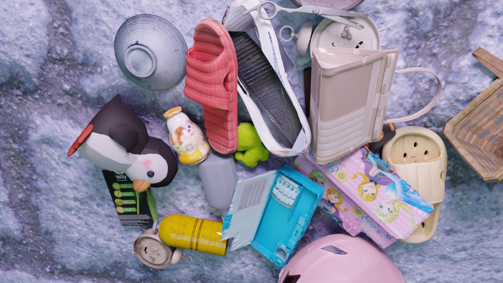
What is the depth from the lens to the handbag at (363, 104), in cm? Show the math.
Edges: (309, 98), (439, 98)
Actual size across the view ~ 19.6 cm
Apparent size = 439 - 309 = 130 px
Focal length ~ 360 px
Distance from the camera = focal length * actual size / apparent size = 360 * 19.6 / 130 = 54.3 cm
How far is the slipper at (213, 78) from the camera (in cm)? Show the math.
Edges: (213, 19), (213, 148)
Actual size across the view ~ 21.9 cm
Apparent size = 148 - 19 = 129 px
Distance from the camera = focal length * actual size / apparent size = 360 * 21.9 / 129 = 61.1 cm
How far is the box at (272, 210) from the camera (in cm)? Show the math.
Edges: (290, 166), (252, 246)
Actual size across the view ~ 17.5 cm
Apparent size = sqrt((290 - 252)**2 + (246 - 166)**2) = 89 px
Distance from the camera = focal length * actual size / apparent size = 360 * 17.5 / 89 = 70.8 cm
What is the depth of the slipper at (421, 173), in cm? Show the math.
Edges: (404, 126), (429, 239)
Actual size across the view ~ 21.1 cm
Apparent size = sqrt((429 - 404)**2 + (239 - 126)**2) = 116 px
Distance from the camera = focal length * actual size / apparent size = 360 * 21.1 / 116 = 65.5 cm
